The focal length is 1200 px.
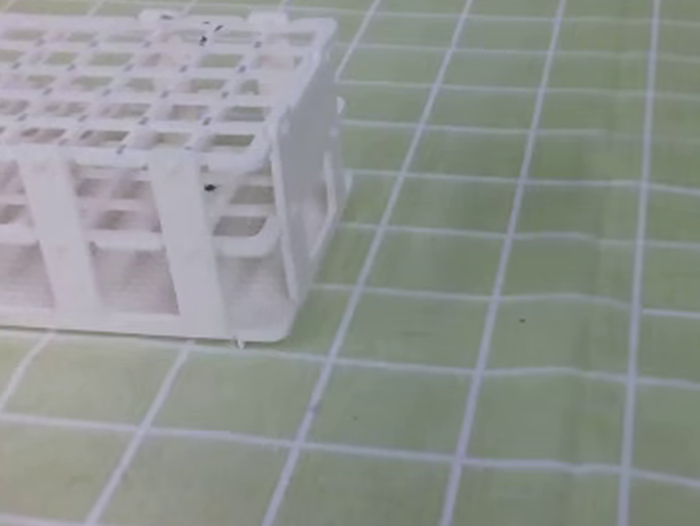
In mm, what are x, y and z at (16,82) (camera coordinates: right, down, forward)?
(-109, -59, 408)

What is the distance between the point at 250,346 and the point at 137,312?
3.8 centimetres

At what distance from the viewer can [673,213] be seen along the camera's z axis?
43.9 centimetres

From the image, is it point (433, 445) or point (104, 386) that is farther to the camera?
point (104, 386)

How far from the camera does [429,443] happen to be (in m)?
0.343

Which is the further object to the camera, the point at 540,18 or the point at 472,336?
the point at 540,18

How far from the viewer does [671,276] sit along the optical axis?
40.4 cm

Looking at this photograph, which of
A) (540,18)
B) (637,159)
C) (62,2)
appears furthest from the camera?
(62,2)

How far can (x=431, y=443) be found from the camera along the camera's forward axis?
0.343m

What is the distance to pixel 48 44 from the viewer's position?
1.418 feet

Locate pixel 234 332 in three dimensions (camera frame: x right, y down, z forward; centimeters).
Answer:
(-3.7, 2.2, 39.1)

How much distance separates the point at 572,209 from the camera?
0.445 metres

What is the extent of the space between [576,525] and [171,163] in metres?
0.153

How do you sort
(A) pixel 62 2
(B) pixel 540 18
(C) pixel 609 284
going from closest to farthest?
(C) pixel 609 284, (B) pixel 540 18, (A) pixel 62 2

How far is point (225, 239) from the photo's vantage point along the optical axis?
36.6 cm

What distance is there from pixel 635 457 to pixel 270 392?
0.364 ft

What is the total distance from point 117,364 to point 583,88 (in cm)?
25.2

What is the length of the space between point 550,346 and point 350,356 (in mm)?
63

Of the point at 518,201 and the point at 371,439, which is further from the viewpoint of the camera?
the point at 518,201

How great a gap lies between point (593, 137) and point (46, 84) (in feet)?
0.704

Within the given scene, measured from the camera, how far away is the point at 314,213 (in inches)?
16.57

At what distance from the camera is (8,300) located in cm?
40.8

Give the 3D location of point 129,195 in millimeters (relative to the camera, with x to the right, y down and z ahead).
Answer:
(-70, -21, 393)
